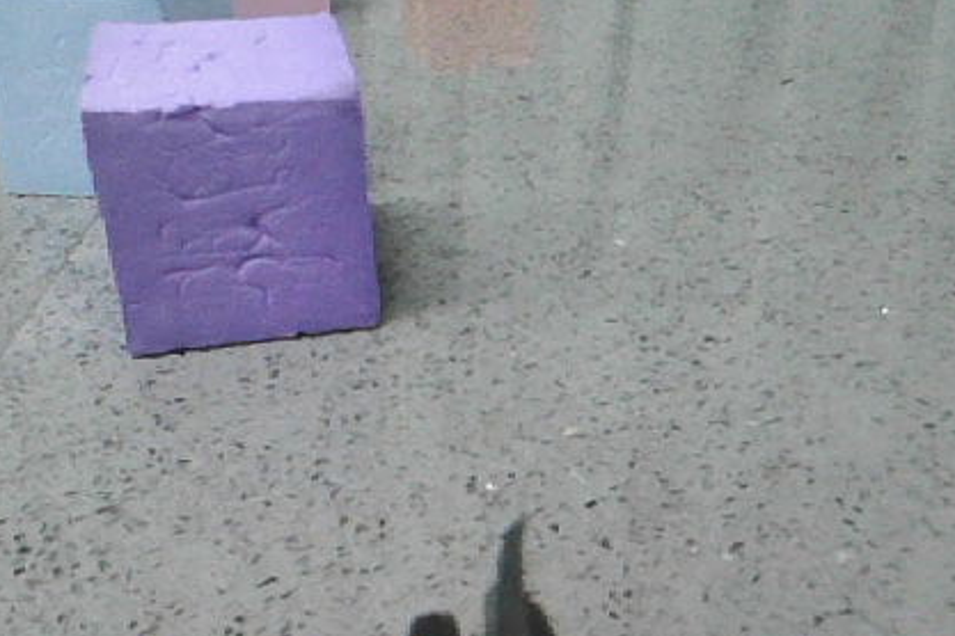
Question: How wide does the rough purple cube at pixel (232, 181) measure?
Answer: Roughly 0.058 m.

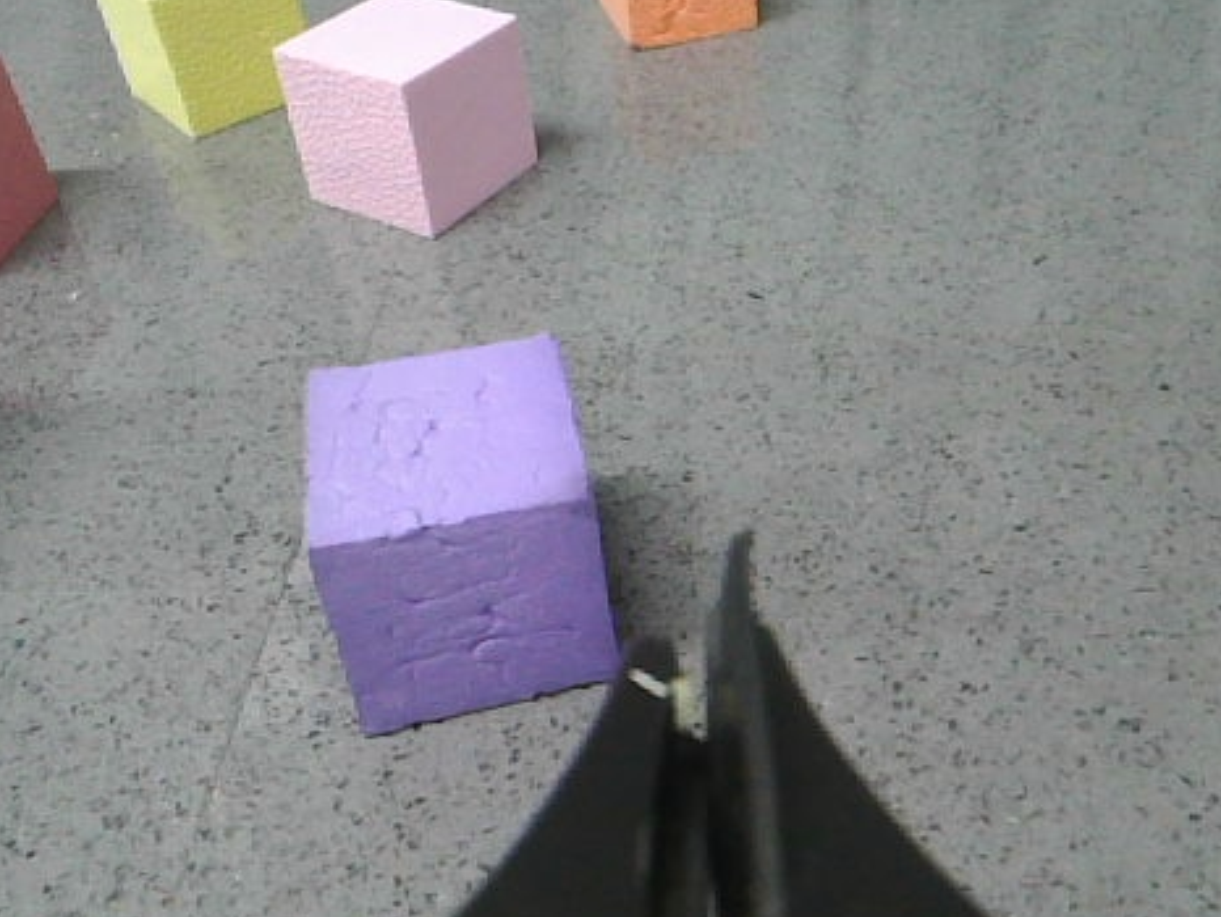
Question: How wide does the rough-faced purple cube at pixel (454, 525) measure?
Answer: Roughly 0.058 m.

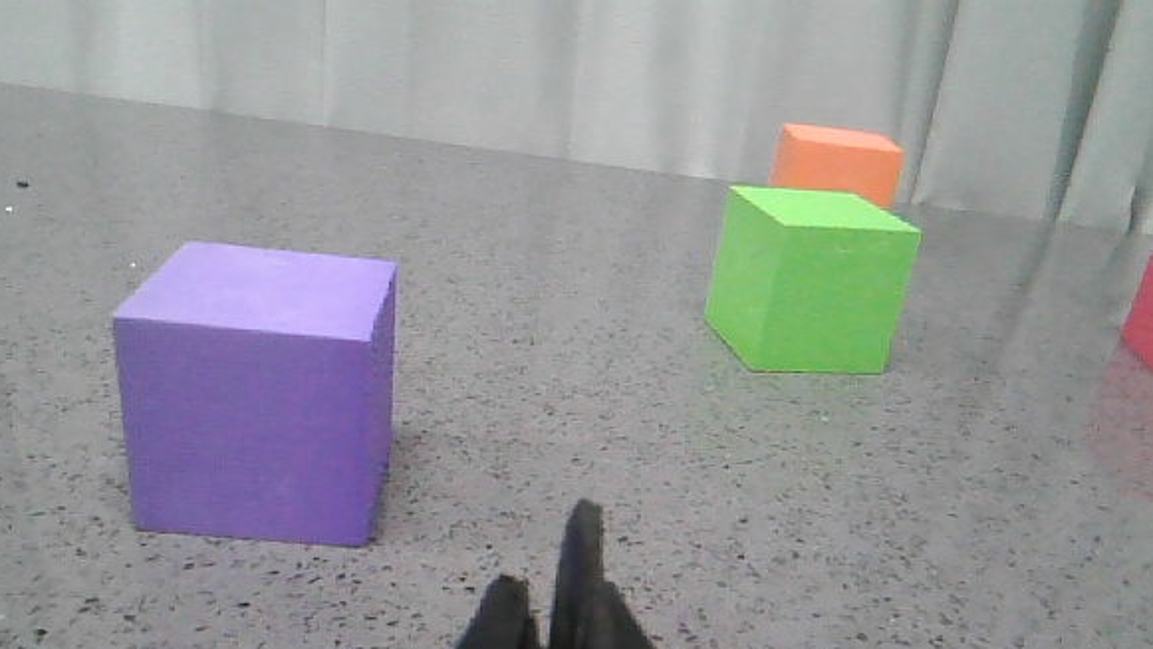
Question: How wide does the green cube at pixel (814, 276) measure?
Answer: Roughly 0.081 m.

